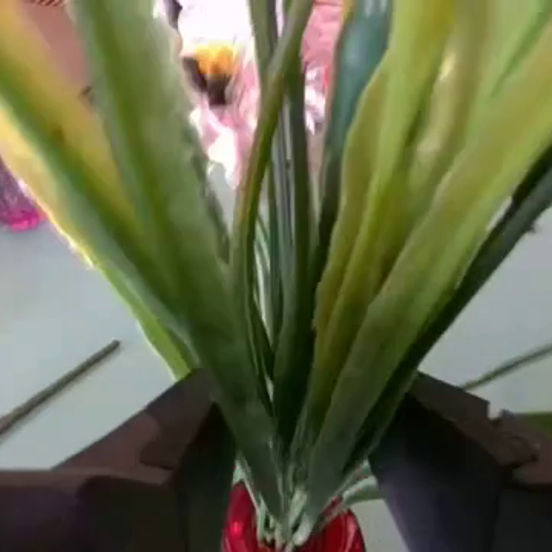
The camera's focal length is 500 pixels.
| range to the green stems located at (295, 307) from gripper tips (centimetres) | 3 |
